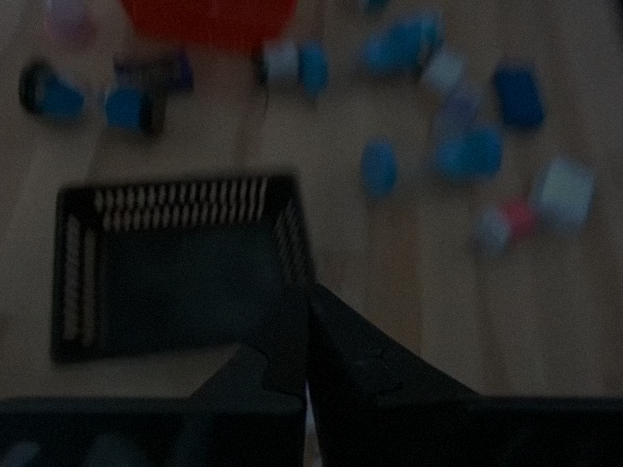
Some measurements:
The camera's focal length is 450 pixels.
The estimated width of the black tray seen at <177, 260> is 6.1in.
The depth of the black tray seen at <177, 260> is 12.6in.
